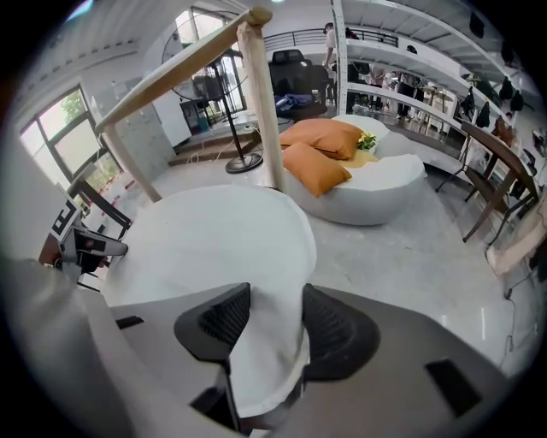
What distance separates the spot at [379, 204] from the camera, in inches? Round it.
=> Maybe 20 inches.
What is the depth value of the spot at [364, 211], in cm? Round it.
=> 54 centimetres from the camera.
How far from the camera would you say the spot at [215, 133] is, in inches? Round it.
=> The camera is 81 inches from the spot at [215, 133].
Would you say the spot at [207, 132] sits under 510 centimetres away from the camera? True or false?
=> True.
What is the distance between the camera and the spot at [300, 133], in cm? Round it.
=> It's roughly 74 centimetres from the lens.
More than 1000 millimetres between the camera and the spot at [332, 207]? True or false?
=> False.
